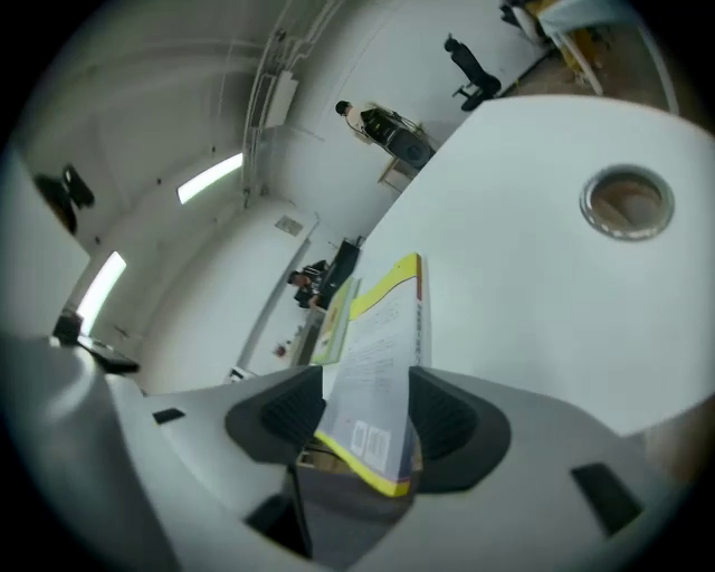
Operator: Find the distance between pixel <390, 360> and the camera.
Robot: The camera is 18.6 cm from pixel <390, 360>.
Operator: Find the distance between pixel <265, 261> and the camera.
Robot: The camera is 297.2 cm from pixel <265, 261>.
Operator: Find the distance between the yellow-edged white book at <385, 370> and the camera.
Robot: The camera is 18.5 cm from the yellow-edged white book at <385, 370>.
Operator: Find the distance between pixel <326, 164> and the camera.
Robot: The camera is 296.1 cm from pixel <326, 164>.
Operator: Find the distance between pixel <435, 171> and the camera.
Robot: The camera is 34.2 cm from pixel <435, 171>.
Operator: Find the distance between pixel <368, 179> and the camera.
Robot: The camera is 306.2 cm from pixel <368, 179>.
